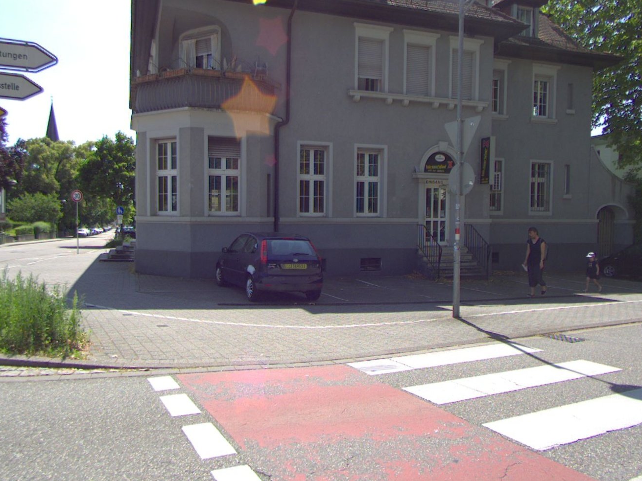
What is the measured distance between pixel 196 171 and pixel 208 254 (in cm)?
230

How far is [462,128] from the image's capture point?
916cm

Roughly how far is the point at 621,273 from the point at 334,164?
13.2 metres

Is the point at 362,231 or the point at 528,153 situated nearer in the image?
the point at 362,231

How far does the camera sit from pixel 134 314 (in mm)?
7599

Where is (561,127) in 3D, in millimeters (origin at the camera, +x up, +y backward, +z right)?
(4563, -21435, 10007)

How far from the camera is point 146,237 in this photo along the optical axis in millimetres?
13810

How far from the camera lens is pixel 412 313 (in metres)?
9.17

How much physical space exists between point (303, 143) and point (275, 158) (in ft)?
3.80

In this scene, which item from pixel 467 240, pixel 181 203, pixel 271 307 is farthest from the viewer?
pixel 467 240

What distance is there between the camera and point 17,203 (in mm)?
63348

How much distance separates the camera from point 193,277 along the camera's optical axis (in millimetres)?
12923

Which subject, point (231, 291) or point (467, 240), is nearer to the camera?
point (231, 291)

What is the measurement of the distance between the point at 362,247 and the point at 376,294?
454 centimetres

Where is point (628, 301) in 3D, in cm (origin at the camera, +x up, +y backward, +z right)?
(-136, -1208, 708)

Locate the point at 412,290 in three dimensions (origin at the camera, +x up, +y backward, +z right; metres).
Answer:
(-1.25, -12.73, 2.31)

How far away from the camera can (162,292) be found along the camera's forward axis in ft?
34.1

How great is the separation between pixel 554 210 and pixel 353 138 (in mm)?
10654

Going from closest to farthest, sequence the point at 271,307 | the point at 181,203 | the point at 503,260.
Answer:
the point at 271,307 < the point at 181,203 < the point at 503,260

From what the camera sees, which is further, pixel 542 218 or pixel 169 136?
pixel 542 218

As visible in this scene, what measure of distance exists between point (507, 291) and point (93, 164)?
33400mm

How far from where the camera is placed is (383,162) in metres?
16.5

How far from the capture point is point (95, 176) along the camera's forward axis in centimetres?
3565
